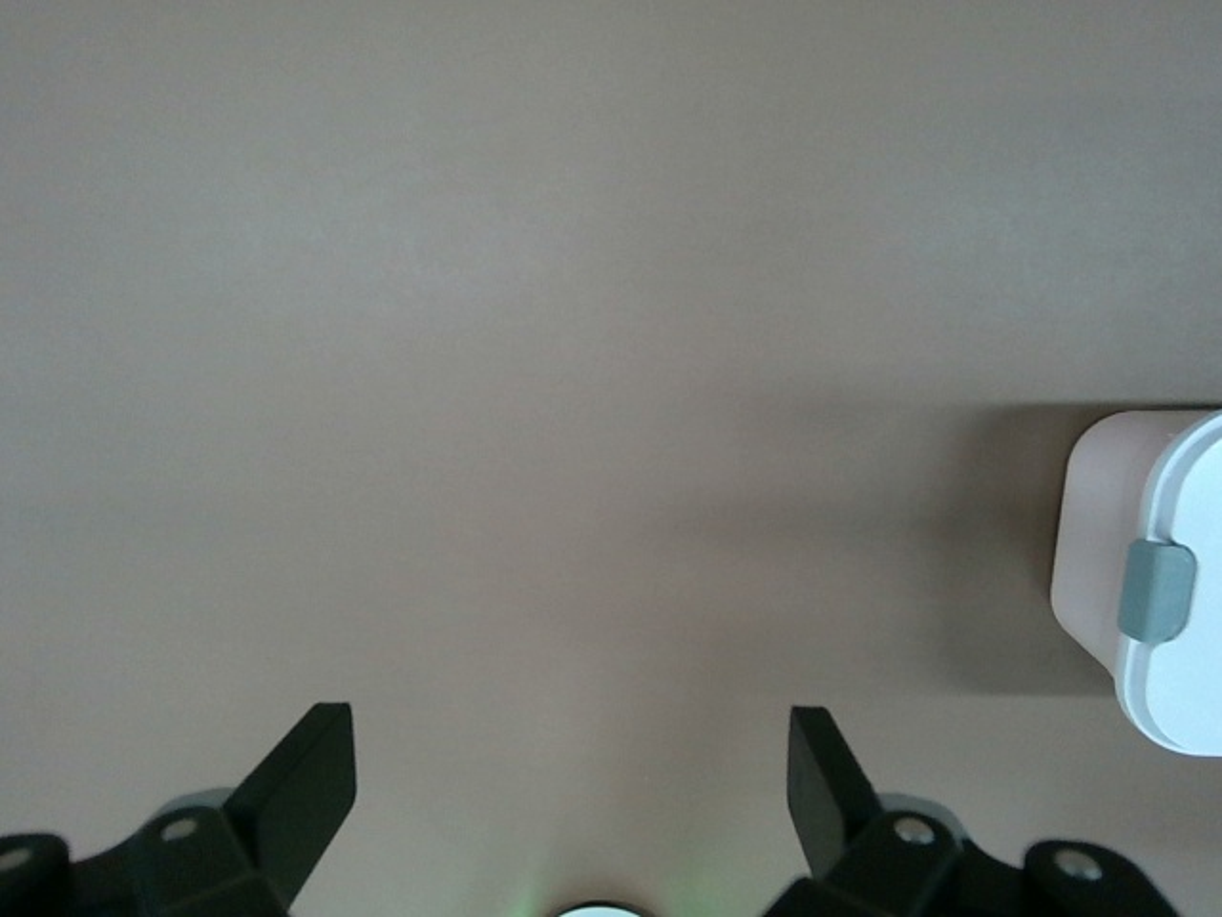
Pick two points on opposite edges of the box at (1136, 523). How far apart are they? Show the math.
Actual size ≈ 22.3 cm
Edge pixels: (1136, 411), (1136, 725)
Size in pixels = 725 − 411 = 314 px
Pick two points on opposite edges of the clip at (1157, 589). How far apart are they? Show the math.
Actual size ≈ 6.7 cm
Edge pixels: (1149, 644), (1165, 542)
Size in pixels = √((1165 − 1149)² + (644 − 542)²) = 103 px
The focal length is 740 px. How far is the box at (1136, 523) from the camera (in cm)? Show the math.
Distance = focal length × actual size ÷ size in pixels = 740 × 22.3 ÷ 314 = 52.6 cm
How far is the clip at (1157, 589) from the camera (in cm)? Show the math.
Distance = focal length × actual size ÷ size in pixels = 740 × 6.7 ÷ 103 = 48.1 cm
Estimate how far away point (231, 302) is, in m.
0.587
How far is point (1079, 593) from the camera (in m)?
0.562
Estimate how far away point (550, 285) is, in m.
0.582
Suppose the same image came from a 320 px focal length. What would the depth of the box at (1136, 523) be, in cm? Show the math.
Distance = focal length × actual size ÷ size in pixels = 320 × 22.3 ÷ 314 = 22.7 cm
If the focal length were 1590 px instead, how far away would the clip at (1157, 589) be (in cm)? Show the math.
Distance = focal length × actual size ÷ size in pixels = 1590 × 6.7 ÷ 103 = 103.4 cm
